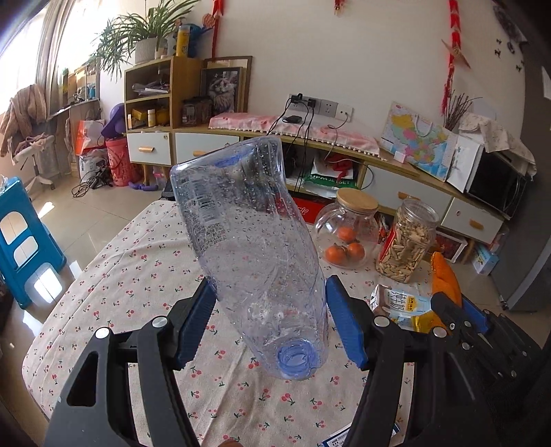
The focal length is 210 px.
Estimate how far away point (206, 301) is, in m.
0.095
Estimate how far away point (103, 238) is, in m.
0.837
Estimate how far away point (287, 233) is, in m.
0.106
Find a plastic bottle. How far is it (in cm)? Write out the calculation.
Location: (247, 230)
Endpoints: (210, 280), (314, 246)
Apparent size = √((314 - 210)² + (280 - 246)²) = 109 px
Actual size ≈ 5.7 cm
Distance = focal length × actual size / apparent size = 210 × 5.7 / 109 = 11.0 cm
